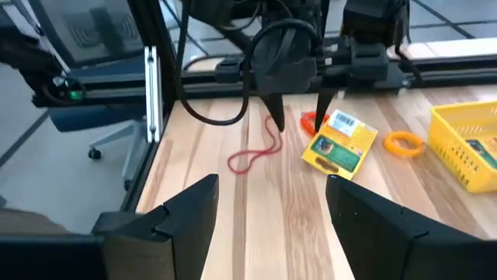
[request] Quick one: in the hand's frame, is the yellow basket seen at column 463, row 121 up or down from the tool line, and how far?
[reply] 4.0 cm down
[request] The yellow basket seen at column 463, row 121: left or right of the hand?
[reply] Right
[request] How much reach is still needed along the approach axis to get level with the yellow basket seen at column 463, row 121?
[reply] 23.5 cm
